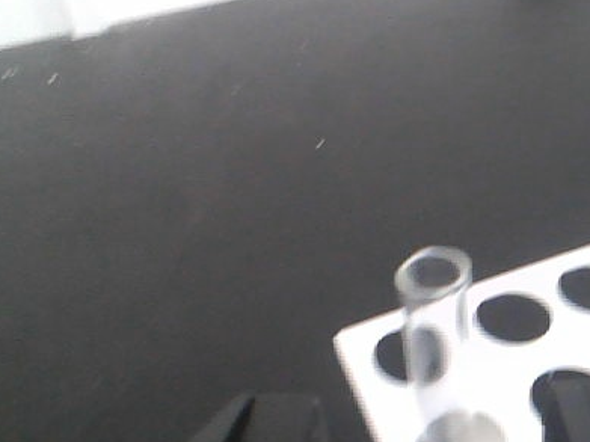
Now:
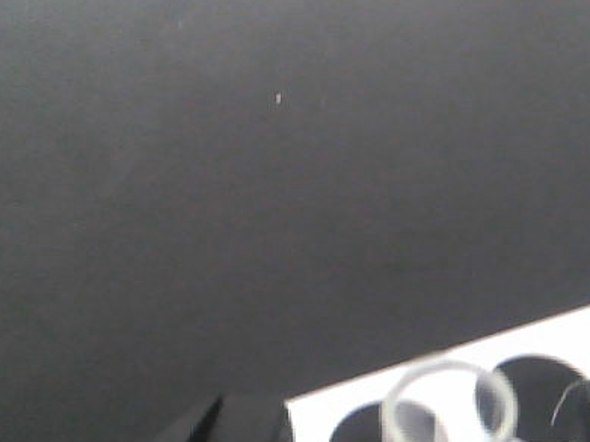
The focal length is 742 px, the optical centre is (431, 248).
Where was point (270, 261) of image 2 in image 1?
[320, 274]
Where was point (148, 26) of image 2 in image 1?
[208, 94]
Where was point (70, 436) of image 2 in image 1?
[171, 414]
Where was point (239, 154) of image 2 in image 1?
[289, 192]
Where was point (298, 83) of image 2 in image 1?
[335, 130]
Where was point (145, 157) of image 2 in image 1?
[214, 200]
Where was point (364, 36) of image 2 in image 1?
[390, 86]
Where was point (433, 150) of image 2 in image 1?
[452, 175]
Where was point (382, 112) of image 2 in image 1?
[407, 148]
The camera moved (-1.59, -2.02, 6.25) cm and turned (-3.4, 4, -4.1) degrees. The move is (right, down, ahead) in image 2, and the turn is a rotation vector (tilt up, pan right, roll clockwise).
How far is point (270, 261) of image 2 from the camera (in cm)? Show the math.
Same point in image 1: (320, 274)
Lens distortion: small
With the camera's turn undone = (320, 274) rotated by (3.4, -4, 4.1) degrees = (266, 220)
Shift in y = 220 − 261 = -41 px
Pixels from centre = 220 − 248 = -28 px
Depth = (focal length × move down − pixels from centre × move ahead) ÷ shift = (742 × (-2.02) − (-28) × 6.25) ÷ (-41) = (-1498.84 − (-175)) ÷ (-41) = -1323.84 ÷ (-41) = 32.3 cm
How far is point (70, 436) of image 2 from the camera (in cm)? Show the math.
Same point in image 1: (171, 414)
Lens distortion: small
With the camera's turn undone = (171, 414) rotated by (3.4, -4, 4.1) degrees = (105, 351)
Shift in y = 351 − 436 = -85 px
Pixels from centre = 351 − 248 = 103 px
Depth = (focal length × move down − pixels from centre × move ahead) ÷ shift = (742 × (-2.02) − 103 × 6.25) ÷ (-85) = (-1498.84 − 643.75) ÷ (-85) = -2142.59 ÷ (-85) = 25.2 cm
